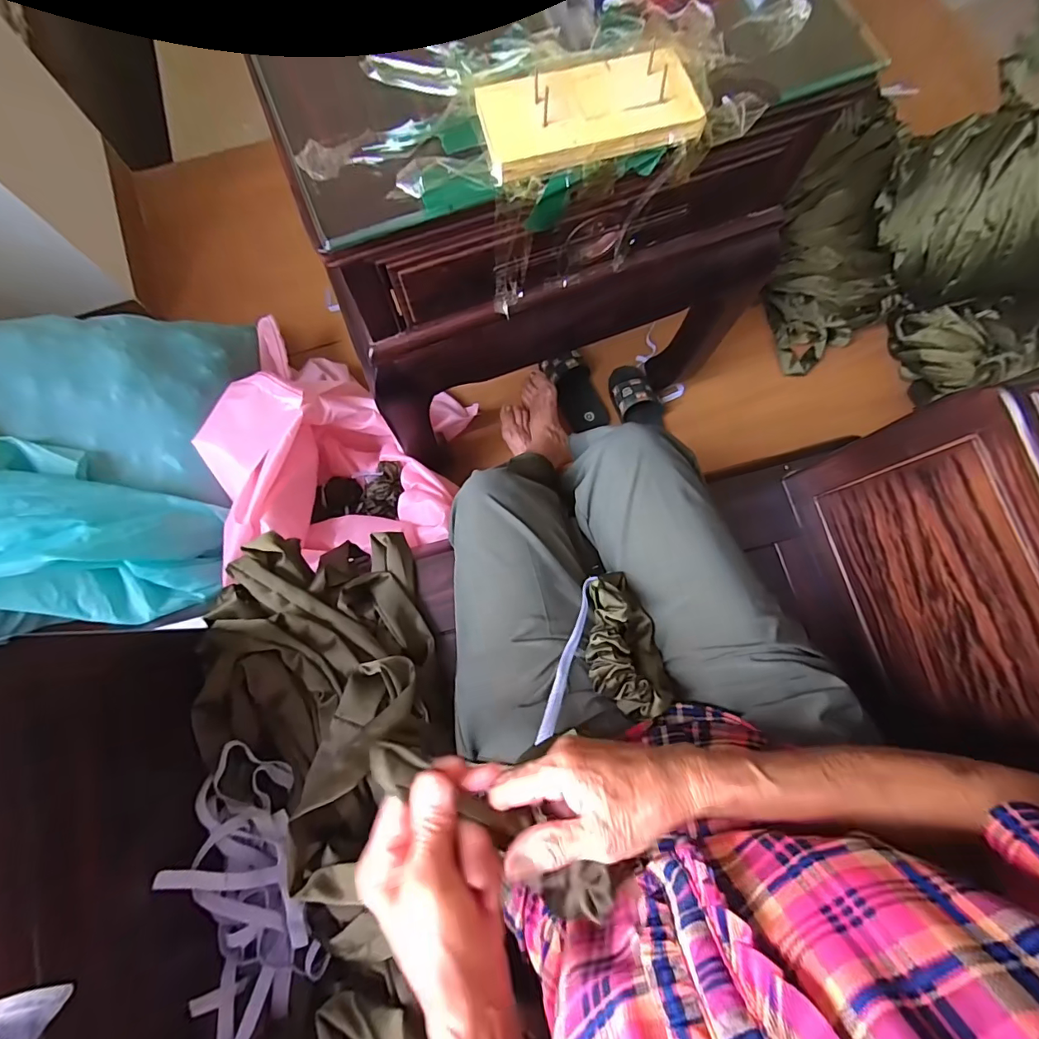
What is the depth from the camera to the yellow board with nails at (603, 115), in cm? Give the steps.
Opposite edges: (483, 139), (696, 90)
True size parallel to the image plane ≈ 18.9 cm
Size in the image = sqrt((696 - 483)^2 + (139 - 90)^2) = 219 px
Focal length ≈ 470 px
Depth = focal length * true size / size in the image = 470 * 18.9 / 219 = 40.6 cm
